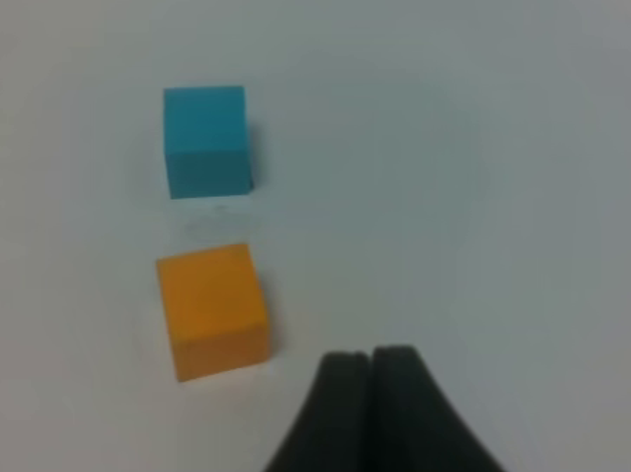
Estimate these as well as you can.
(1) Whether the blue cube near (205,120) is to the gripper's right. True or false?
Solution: false
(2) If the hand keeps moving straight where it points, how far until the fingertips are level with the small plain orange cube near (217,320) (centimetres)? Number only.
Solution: 20.5
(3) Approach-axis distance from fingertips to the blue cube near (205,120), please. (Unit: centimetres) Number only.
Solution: 30.2
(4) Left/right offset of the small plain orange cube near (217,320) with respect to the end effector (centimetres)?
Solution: 4.5 to the left
